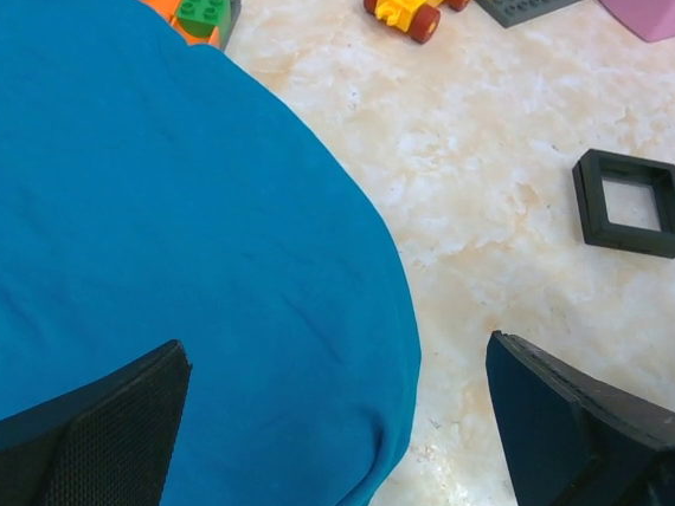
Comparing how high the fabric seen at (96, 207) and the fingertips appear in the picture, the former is higher.
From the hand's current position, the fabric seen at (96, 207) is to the left.
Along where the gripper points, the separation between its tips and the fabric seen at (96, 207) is 138 millimetres.
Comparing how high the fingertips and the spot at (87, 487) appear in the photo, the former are higher.
